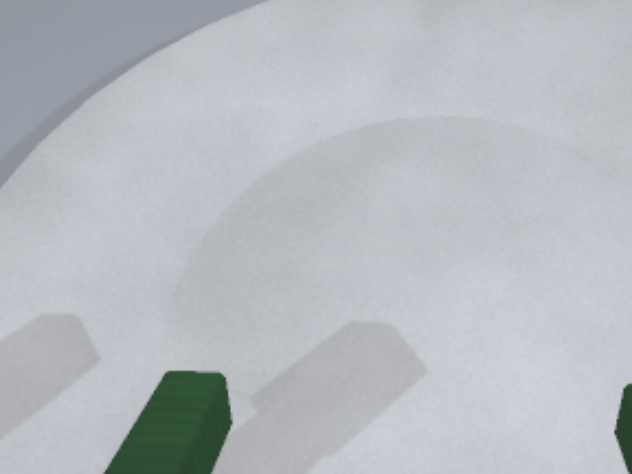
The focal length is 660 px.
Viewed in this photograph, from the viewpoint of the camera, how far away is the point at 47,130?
0.186 meters

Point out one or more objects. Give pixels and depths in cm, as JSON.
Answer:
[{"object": "plate", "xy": [446, 396], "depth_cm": 11.6}]

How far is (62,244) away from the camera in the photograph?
0.146m

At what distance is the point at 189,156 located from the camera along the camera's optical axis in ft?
0.514

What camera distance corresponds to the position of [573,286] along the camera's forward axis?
12.2cm

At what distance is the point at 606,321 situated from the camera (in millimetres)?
116

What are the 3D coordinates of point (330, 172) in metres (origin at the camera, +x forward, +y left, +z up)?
(0.153, -0.004, 0.014)

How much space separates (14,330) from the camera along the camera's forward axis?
0.442 feet

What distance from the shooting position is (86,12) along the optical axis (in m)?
0.214

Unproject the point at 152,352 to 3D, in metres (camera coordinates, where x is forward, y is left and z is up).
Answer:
(0.135, 0.030, -0.022)

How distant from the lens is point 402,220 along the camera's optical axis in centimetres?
14.1
